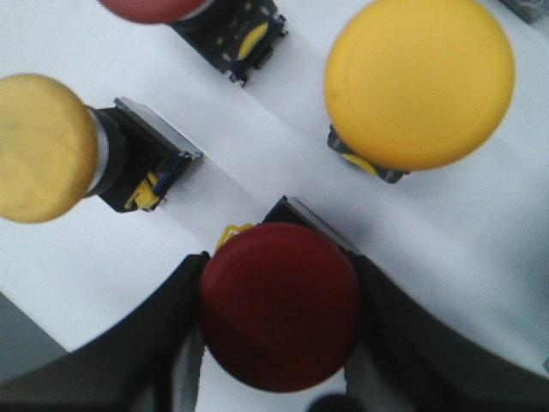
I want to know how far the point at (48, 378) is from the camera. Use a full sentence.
The point at (48, 378) is at a depth of 0.063 m.
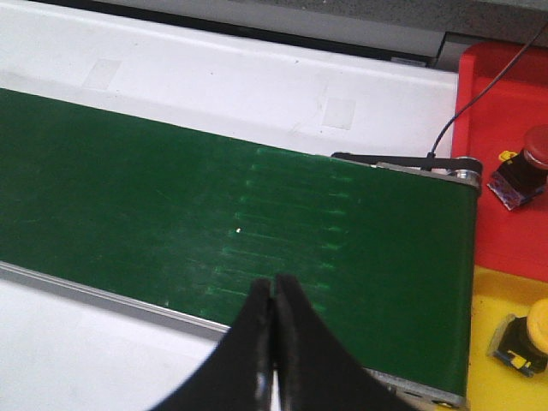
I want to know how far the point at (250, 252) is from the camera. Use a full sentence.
The point at (250, 252) is at a depth of 0.301 m.
